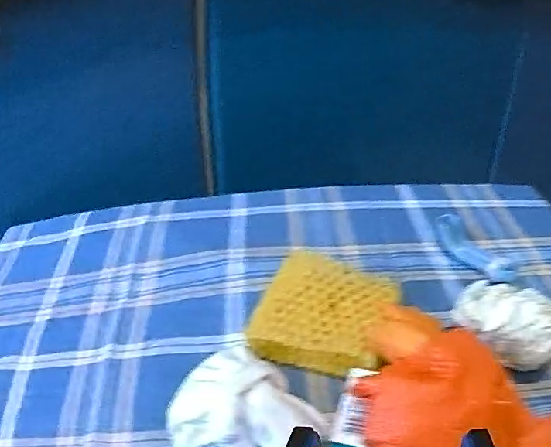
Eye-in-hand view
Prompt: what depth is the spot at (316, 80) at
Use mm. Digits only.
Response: 546

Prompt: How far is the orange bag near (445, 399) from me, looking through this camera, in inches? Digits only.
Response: 6.5

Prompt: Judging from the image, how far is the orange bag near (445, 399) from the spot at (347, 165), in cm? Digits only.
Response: 48.6

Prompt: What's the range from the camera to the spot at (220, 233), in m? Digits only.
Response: 0.391

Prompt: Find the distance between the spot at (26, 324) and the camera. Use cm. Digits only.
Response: 32.4

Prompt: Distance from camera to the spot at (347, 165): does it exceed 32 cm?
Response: yes

